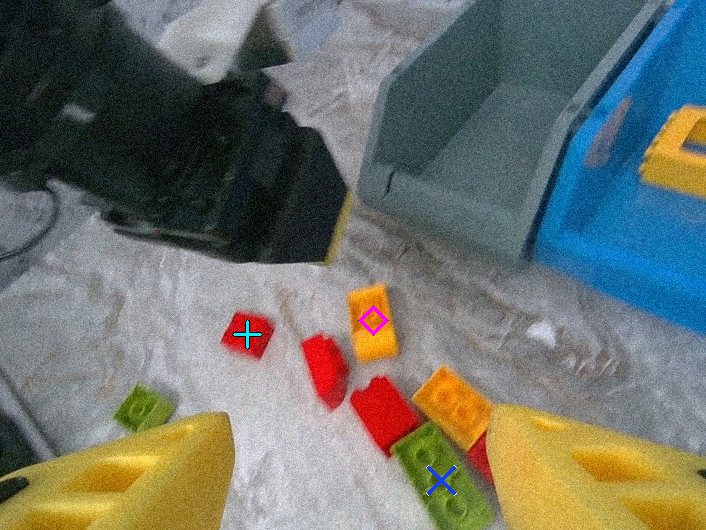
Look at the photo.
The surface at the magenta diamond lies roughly 24 centimetres from the fingertips.
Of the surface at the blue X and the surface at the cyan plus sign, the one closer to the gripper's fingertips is the surface at the blue X.
